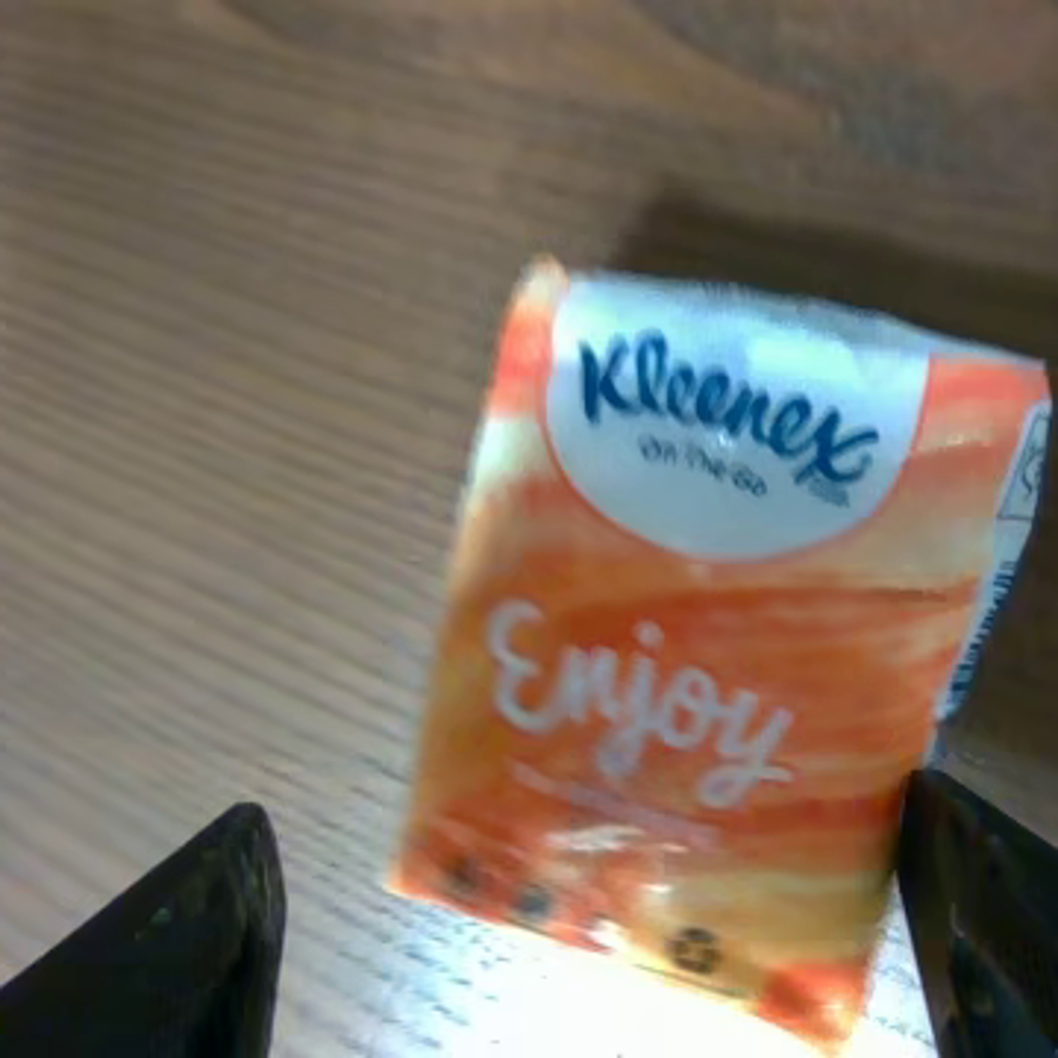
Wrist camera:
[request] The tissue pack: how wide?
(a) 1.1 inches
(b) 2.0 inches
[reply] (b) 2.0 inches
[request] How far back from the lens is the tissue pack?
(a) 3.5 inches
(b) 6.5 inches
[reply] (a) 3.5 inches
